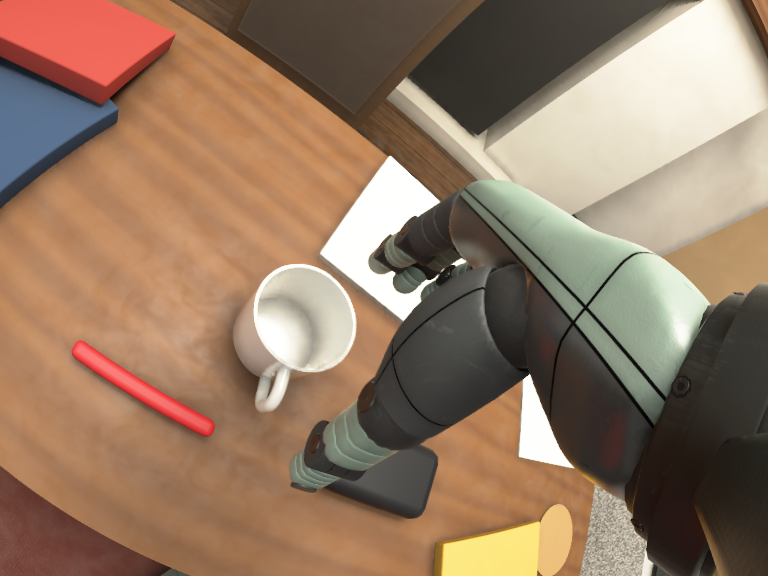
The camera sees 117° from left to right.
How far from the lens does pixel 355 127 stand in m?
1.132

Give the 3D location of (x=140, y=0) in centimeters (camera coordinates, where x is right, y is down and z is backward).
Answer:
(-39.8, -47.0, -39.5)

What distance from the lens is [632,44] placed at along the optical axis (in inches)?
40.47

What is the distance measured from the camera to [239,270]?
37.9 cm

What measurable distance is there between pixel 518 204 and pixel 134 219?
0.370 m

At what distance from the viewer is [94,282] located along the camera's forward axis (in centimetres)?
28.1

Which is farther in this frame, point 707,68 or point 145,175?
point 707,68

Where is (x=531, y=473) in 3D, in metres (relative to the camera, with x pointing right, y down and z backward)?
(0.245, 0.308, -0.540)

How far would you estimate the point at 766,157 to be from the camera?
1.255m

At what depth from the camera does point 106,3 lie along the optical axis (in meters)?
0.316

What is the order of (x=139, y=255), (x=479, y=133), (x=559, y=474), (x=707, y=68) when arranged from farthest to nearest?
(x=479, y=133)
(x=707, y=68)
(x=559, y=474)
(x=139, y=255)

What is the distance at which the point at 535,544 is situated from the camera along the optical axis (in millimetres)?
467

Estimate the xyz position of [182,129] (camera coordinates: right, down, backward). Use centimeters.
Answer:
(-24.6, -19.4, -38.7)

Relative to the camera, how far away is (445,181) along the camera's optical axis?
1490 millimetres

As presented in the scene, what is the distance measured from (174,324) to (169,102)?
0.289m

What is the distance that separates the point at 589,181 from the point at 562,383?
1851mm

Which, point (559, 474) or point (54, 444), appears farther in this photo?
point (559, 474)

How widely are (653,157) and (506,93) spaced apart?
2.440ft

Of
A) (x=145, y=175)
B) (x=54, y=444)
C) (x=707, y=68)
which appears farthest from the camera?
(x=707, y=68)

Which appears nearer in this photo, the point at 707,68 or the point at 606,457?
the point at 606,457

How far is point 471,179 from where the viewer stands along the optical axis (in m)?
1.626

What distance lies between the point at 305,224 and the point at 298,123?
17.2 centimetres

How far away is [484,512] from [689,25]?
1.706 metres
